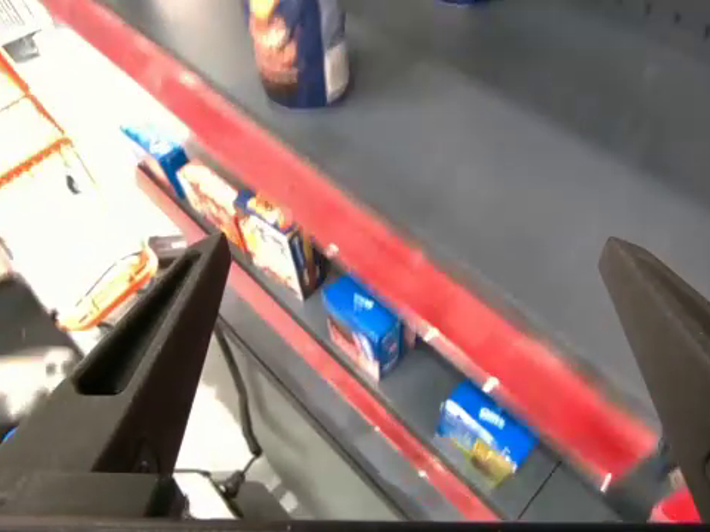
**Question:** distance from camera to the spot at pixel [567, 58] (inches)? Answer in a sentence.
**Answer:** The spot at pixel [567, 58] appears at a camera distance of 14.7 in.

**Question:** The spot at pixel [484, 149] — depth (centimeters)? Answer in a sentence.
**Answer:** The spot at pixel [484, 149] is at a depth of 32.9 cm.

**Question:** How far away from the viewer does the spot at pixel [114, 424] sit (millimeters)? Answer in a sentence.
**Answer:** The range from the camera to the spot at pixel [114, 424] is 73 mm.

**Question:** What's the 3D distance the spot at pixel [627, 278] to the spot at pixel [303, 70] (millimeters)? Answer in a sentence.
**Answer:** Going straight from the spot at pixel [627, 278] to the spot at pixel [303, 70] covers 266 mm.

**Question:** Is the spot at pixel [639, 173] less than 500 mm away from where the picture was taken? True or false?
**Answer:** True

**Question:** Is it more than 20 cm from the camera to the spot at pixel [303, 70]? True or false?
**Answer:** True

